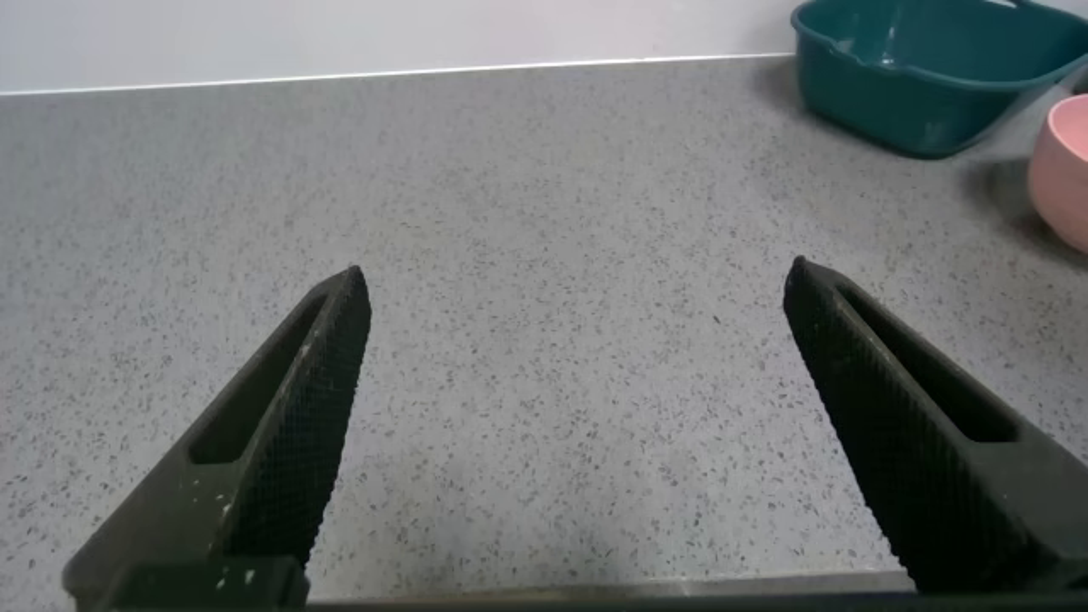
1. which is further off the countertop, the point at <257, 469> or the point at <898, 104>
the point at <257, 469>
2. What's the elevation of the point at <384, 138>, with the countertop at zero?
about 0.000 meters
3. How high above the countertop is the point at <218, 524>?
about 0.197 meters
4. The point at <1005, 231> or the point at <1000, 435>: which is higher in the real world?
the point at <1000, 435>
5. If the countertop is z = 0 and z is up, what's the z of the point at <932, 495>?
about 0.186 meters
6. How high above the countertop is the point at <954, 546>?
about 0.185 meters
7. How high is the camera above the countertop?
about 0.260 meters
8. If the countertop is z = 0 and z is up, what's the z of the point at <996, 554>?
about 0.191 meters
